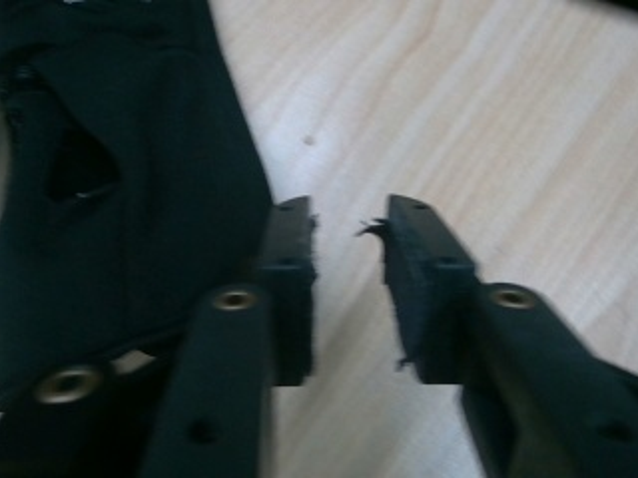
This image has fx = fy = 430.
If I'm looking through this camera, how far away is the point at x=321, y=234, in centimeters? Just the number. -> 14.4
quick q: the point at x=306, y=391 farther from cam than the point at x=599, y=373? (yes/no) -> yes
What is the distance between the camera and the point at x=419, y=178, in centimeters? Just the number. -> 15.2
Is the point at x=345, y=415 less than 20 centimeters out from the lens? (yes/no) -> yes
